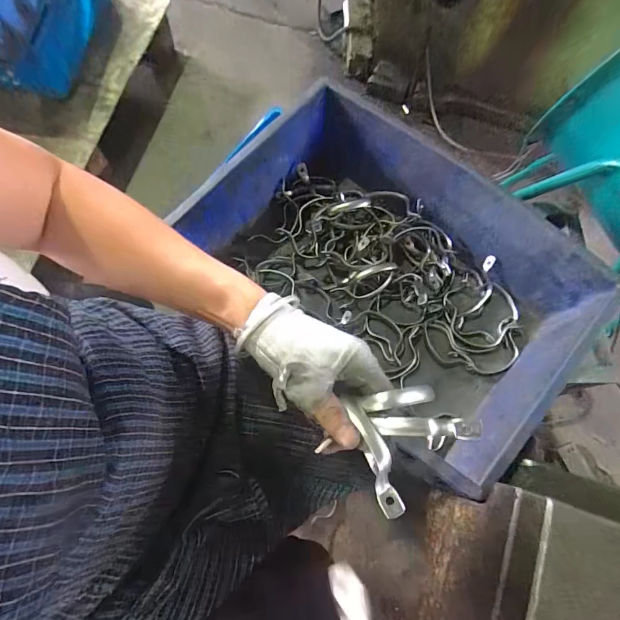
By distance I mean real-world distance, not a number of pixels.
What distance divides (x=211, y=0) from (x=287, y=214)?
4.103ft

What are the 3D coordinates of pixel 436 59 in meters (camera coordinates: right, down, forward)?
(0.391, -0.775, 1.277)

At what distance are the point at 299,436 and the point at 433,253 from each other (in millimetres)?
369

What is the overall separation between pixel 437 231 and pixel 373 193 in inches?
4.95

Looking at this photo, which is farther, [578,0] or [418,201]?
[578,0]

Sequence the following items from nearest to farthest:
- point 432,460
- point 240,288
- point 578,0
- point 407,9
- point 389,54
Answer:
point 240,288 → point 432,460 → point 578,0 → point 407,9 → point 389,54

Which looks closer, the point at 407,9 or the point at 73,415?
the point at 73,415

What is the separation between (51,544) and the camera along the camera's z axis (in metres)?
0.197

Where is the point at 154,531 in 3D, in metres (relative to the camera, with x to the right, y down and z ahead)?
(-0.158, 0.225, 0.372)

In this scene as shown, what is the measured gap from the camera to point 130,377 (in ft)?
1.139

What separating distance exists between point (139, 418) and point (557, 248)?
1.818 feet

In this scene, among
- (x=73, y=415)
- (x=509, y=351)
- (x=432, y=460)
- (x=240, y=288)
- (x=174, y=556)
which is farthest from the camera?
(x=509, y=351)

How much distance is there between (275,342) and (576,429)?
3.692 feet

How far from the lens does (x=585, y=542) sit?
297 millimetres

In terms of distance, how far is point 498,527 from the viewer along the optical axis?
35.2cm

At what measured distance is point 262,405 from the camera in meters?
0.477

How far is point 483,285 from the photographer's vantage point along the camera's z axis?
64.6cm

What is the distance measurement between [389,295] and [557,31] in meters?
0.980

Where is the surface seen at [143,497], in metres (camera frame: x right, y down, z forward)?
(-0.154, 0.174, 0.342)

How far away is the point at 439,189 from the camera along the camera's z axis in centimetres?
60.0

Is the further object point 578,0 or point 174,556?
point 578,0

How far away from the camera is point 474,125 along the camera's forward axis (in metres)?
1.413

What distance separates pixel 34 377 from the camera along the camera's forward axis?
0.649 ft
